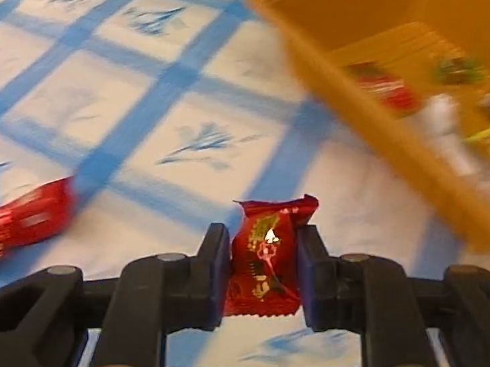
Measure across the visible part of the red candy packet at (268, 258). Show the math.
True span ≈ 3.6 cm
Edge pixels: (258, 316), (279, 201)
Apparent span = √((279 - 258)² + (316 - 201)²) = 117 px
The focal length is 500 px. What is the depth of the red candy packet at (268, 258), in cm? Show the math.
Depth = focal length × true span / apparent span = 500 × 3.6 / 117 = 15.4 cm
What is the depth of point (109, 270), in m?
0.277
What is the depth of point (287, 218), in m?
0.149
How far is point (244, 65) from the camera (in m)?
0.417
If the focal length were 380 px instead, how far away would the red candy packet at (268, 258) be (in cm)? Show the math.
Depth = focal length × true span / apparent span = 380 × 3.6 / 117 = 11.7 cm
